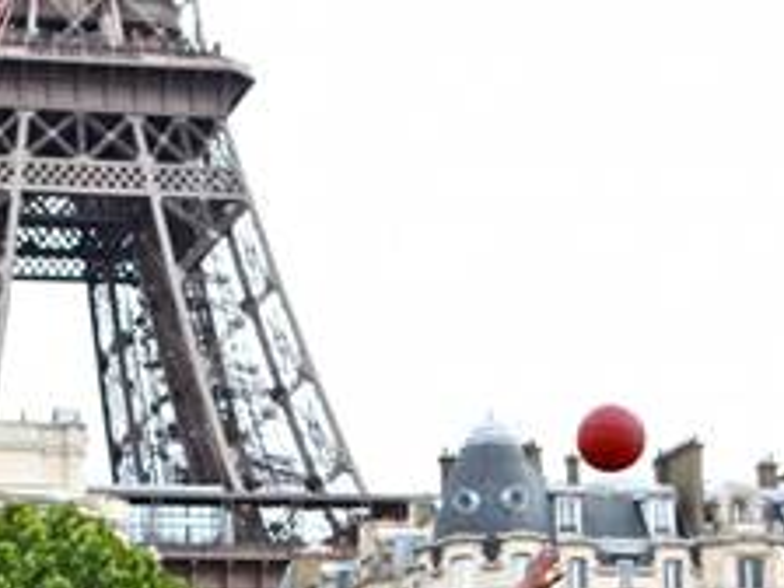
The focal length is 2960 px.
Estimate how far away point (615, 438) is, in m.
10.95
